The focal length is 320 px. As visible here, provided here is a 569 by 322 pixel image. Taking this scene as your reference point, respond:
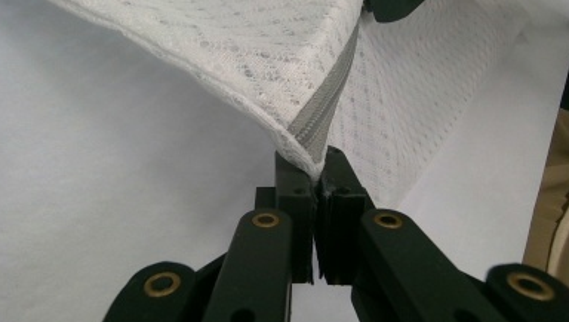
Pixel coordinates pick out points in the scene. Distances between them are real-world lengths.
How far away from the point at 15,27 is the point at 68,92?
2.8 cm

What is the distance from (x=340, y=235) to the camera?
0.258 ft

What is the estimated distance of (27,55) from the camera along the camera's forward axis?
4.04 inches

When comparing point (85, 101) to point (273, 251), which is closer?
point (273, 251)

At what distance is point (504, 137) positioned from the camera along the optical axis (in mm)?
198

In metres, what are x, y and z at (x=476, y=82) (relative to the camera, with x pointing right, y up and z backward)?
(0.119, 0.049, -0.203)

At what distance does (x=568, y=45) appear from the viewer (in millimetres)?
263

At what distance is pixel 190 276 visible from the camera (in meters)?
0.058

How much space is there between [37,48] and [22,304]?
0.081 m

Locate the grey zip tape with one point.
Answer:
[322, 112]

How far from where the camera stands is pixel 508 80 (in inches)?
8.57

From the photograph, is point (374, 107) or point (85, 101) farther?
point (374, 107)

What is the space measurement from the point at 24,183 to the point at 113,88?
0.135 ft

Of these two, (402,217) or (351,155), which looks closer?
(402,217)

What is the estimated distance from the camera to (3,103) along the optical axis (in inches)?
3.78

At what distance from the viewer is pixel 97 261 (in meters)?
0.094

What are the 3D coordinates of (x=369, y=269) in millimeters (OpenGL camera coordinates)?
(18, -24, -70)

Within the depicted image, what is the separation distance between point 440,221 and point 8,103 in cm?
17.9

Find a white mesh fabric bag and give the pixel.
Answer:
[257,48]
